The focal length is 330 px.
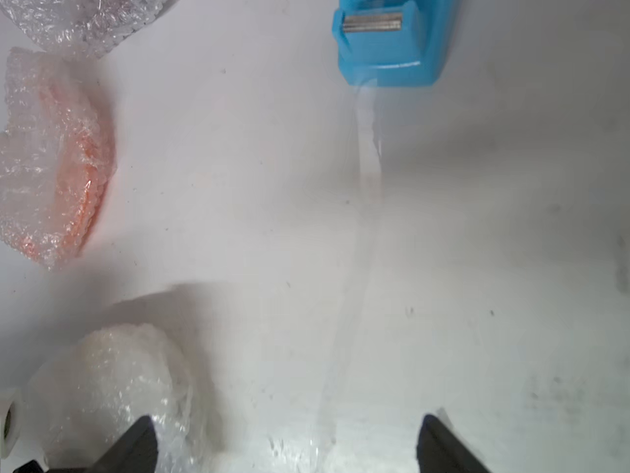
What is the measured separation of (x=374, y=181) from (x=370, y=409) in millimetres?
115

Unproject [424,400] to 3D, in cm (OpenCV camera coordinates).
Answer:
(5.4, 7.7, 17.0)

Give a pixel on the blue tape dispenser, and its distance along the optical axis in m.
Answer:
[390, 44], 0.147 m

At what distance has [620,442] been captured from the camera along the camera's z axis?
14.1cm

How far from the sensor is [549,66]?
0.501 ft

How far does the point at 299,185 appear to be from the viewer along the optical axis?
200mm

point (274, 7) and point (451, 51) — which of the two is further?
point (274, 7)

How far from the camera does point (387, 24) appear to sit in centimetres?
14.0

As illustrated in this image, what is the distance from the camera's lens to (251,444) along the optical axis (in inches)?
8.32

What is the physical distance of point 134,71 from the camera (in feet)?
0.871

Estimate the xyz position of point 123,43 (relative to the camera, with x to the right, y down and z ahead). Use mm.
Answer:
(-164, -153, 271)

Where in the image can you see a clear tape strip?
(360, 259)

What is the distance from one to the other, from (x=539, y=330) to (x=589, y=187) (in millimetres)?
59

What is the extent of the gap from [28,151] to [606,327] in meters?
0.373

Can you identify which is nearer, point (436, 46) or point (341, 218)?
point (436, 46)

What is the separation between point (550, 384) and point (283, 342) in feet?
0.431

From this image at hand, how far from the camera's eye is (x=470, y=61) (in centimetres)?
16.5

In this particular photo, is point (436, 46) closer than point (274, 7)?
Yes

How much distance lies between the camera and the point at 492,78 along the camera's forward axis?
0.529ft
